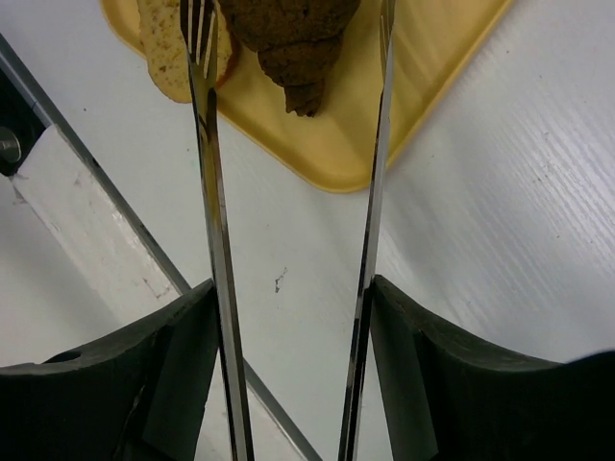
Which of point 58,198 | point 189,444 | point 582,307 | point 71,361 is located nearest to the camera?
point 71,361

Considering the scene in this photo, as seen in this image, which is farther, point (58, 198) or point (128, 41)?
point (58, 198)

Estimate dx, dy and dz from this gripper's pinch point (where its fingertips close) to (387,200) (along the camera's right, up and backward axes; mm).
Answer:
(51, 39, -75)

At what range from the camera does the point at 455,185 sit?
0.683 feet

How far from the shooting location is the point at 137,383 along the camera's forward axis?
0.241ft

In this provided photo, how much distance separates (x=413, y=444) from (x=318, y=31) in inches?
6.68

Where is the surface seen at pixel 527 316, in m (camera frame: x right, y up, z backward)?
(0.125, -0.048, -0.217)

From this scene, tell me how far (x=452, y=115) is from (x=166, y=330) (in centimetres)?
17.4

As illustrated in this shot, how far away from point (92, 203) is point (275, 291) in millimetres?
172

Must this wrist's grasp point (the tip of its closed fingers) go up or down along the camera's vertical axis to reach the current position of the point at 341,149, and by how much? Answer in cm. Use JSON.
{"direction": "up", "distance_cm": 6.8}

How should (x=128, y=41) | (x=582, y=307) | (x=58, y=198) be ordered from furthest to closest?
(x=58, y=198), (x=128, y=41), (x=582, y=307)

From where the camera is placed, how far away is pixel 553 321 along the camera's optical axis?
0.21 m

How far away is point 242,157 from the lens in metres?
0.25

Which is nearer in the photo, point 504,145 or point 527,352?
point 504,145

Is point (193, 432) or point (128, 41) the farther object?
point (128, 41)

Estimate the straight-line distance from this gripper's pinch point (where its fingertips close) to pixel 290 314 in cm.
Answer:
13.5

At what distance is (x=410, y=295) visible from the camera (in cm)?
23.9

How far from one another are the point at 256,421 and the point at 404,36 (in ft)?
1.01

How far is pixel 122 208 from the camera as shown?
30.9cm

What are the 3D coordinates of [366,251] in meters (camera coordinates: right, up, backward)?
(0.035, -0.011, -0.234)

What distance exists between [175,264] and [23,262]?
20.2cm

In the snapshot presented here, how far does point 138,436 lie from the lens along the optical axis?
73 mm

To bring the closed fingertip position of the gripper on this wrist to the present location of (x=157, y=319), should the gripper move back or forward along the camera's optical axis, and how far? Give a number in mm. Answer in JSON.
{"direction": "back", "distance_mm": 49}

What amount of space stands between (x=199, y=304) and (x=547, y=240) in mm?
182

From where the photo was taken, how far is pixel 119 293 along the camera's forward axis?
33.5 cm

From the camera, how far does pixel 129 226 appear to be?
0.31 m

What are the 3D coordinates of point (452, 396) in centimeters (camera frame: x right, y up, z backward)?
(2.3, -2.6, -6.1)
